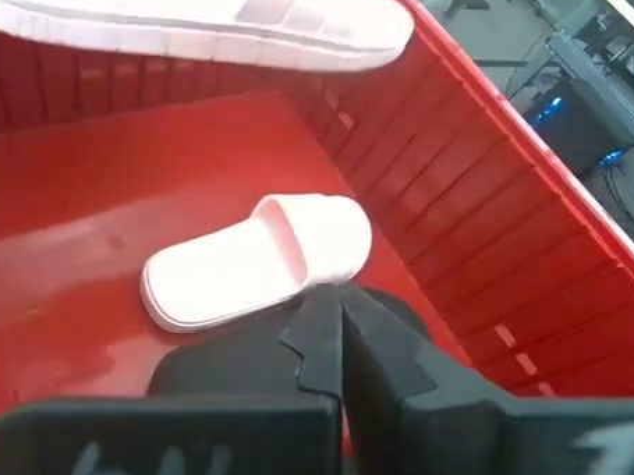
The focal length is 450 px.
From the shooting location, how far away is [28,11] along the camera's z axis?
191 millimetres

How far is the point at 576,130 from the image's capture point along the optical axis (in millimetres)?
2559

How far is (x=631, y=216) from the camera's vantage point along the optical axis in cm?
272.8

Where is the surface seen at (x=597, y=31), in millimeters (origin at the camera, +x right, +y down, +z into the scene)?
(1634, -1207, 2718)

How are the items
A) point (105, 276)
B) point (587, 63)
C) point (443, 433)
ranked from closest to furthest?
point (443, 433) < point (105, 276) < point (587, 63)

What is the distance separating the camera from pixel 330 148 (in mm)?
572

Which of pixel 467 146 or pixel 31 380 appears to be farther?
pixel 467 146

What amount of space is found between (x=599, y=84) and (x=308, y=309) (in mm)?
3091

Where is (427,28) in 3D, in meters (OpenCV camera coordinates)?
(0.102, -0.195, 0.428)

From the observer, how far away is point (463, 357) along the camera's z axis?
1.636 feet

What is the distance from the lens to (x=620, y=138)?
2.422 m

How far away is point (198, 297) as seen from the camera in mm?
381

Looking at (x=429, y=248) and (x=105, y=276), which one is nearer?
(x=105, y=276)

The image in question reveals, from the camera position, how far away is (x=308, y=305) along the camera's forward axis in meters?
0.095

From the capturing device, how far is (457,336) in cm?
50.6

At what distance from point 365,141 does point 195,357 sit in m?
0.307

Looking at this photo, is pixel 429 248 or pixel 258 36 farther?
pixel 429 248

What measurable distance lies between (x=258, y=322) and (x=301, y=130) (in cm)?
29.2

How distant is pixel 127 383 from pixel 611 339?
0.394 metres

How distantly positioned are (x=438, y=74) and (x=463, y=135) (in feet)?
0.204

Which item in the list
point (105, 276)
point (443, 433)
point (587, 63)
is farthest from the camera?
point (587, 63)

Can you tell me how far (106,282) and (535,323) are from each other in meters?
0.391

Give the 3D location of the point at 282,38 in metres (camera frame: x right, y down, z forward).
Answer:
(-0.020, -0.113, 0.256)
